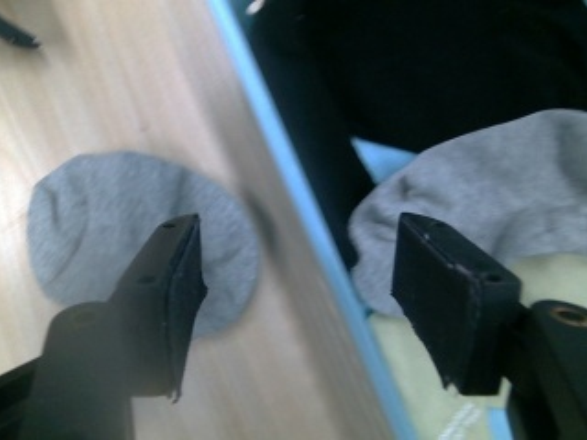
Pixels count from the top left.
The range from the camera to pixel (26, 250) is 206 mm.
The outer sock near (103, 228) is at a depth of 193 mm.
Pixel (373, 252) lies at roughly 183 mm from the camera.
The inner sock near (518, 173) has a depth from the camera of 198 mm.
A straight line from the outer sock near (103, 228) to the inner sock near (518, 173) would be 204 mm long.
